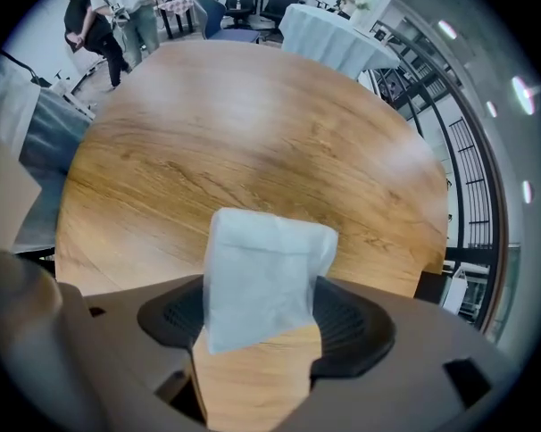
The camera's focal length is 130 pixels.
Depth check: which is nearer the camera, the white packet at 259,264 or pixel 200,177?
The white packet at 259,264.
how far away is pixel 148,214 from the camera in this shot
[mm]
135 millimeters.
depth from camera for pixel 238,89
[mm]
162 millimeters.
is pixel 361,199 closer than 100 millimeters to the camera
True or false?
False.
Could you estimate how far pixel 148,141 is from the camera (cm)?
13.7 centimeters.
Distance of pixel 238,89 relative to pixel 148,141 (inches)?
6.3 inches.
